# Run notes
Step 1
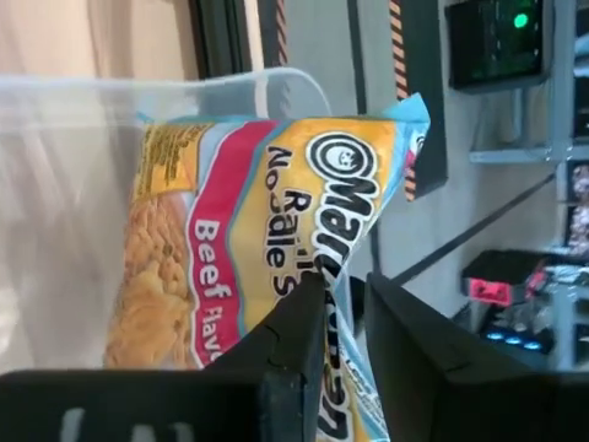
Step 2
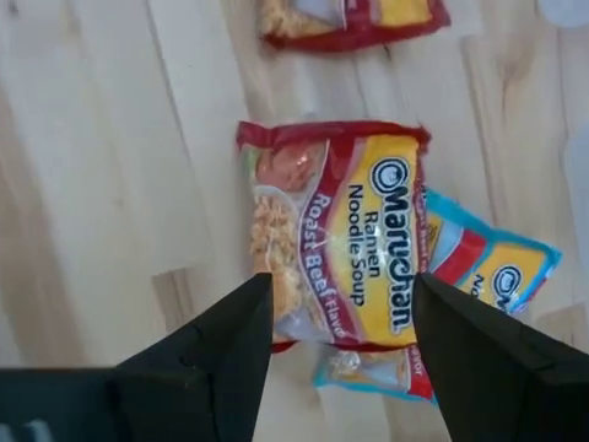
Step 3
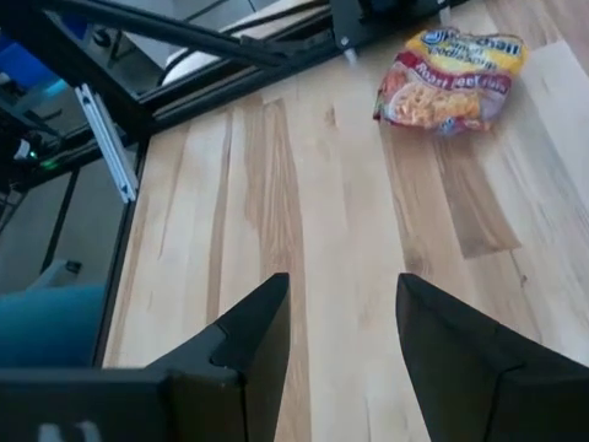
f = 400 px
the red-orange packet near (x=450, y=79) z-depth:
331mm
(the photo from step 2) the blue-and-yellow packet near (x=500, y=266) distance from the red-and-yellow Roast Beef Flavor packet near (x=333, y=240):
111mm
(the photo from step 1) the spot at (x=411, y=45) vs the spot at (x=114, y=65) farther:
the spot at (x=411, y=45)
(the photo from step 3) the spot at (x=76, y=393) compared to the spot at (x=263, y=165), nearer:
the spot at (x=76, y=393)
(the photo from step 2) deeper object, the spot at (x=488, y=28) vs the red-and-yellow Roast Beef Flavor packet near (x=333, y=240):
the spot at (x=488, y=28)
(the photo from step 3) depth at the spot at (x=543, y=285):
259mm
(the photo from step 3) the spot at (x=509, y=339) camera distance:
67mm
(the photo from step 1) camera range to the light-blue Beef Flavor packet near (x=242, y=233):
125mm
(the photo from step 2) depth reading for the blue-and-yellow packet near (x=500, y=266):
249mm
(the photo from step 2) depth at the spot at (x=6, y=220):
243mm
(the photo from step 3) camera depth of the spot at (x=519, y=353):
62mm
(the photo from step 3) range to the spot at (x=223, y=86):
523mm
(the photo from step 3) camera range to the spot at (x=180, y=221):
466mm
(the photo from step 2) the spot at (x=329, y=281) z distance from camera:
239mm
